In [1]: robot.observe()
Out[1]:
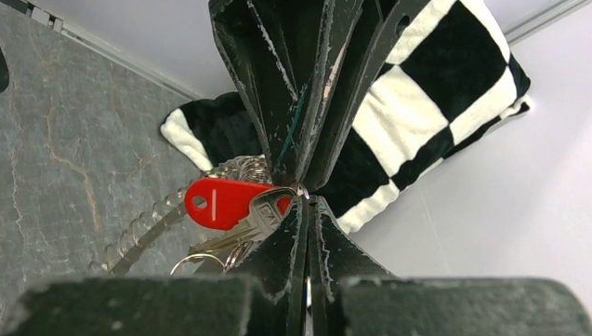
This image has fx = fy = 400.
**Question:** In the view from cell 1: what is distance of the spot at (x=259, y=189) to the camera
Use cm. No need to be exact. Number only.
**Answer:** 16

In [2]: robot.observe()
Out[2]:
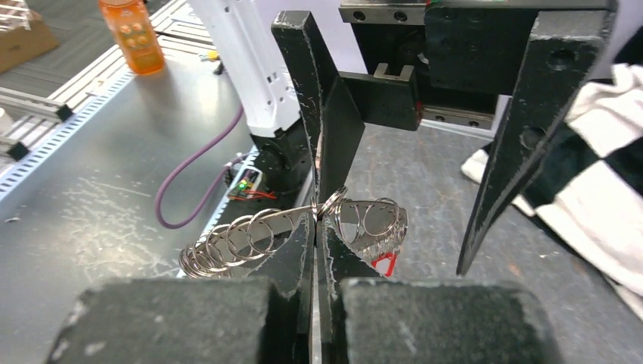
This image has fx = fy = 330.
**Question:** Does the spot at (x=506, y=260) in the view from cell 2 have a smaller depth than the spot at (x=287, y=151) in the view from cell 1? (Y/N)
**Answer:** N

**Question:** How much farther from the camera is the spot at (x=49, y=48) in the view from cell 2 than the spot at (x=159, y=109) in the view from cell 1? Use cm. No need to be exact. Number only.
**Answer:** 144

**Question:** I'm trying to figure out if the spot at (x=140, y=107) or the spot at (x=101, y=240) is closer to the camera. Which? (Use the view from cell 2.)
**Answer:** spot at (x=101, y=240)

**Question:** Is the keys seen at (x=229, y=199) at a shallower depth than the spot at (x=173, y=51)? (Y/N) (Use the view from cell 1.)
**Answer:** Y

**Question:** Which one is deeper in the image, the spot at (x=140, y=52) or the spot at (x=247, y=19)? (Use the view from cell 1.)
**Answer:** spot at (x=140, y=52)

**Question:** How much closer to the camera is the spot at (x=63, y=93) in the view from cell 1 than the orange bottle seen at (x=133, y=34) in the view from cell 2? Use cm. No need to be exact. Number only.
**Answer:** 9

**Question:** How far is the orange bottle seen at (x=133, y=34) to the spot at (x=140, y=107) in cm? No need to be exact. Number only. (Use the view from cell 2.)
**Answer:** 14

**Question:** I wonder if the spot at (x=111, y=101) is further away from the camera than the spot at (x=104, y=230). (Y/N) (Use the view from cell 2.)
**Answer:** Y

